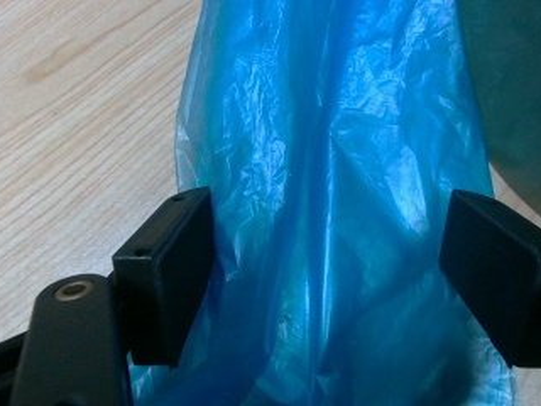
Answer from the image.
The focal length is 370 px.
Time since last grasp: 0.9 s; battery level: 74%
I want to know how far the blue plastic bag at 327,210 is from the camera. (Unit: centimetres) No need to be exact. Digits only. 10
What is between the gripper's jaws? Thin blue plastic, like a bag
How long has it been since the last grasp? 0.9 s
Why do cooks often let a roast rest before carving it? Resting helps the meat keep more of its juices when it is cut.
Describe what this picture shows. Crinkled, shiny blue plastic lies on a pale wood-grain surface between two black gripper jaws, with something dark green at the top right.
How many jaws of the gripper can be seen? Two
